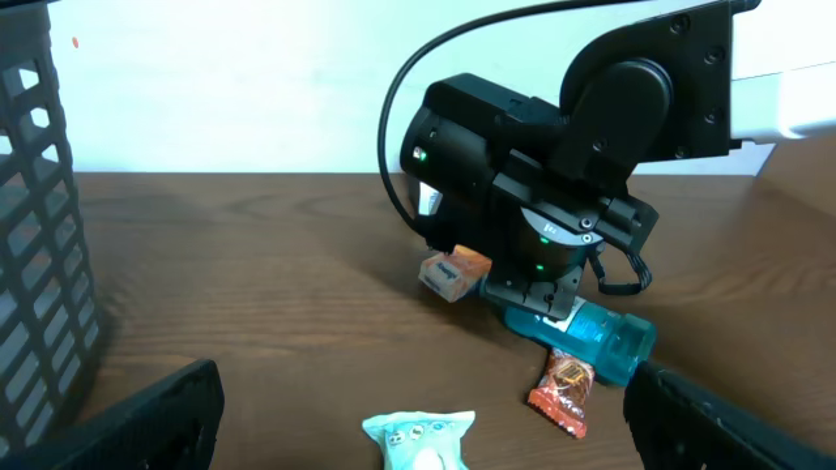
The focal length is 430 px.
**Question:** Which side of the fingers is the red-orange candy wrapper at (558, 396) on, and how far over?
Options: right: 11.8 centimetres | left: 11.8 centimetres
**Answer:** right: 11.8 centimetres

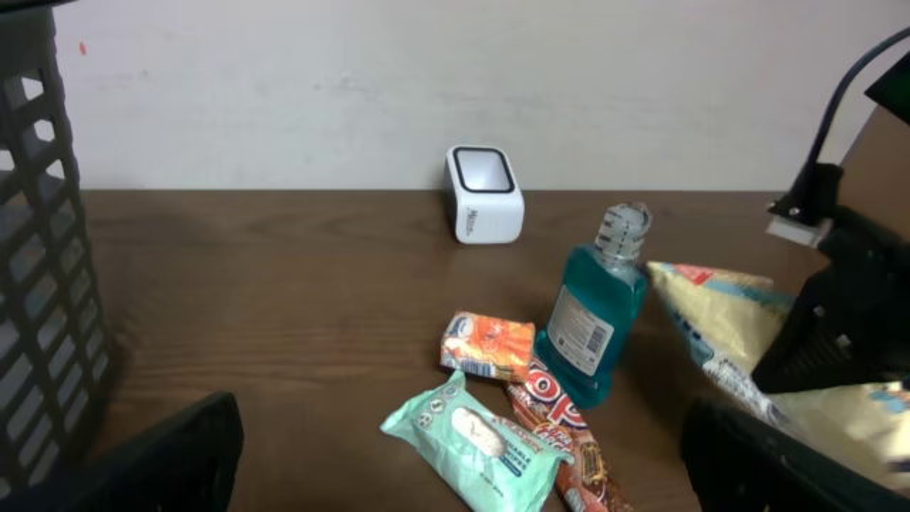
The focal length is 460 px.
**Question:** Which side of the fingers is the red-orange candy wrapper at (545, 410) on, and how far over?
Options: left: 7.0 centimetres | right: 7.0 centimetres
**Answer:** right: 7.0 centimetres

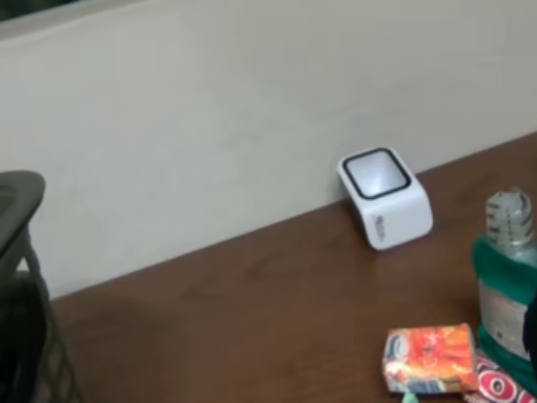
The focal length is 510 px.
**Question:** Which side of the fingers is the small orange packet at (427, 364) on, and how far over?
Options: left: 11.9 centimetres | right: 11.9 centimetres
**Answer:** right: 11.9 centimetres

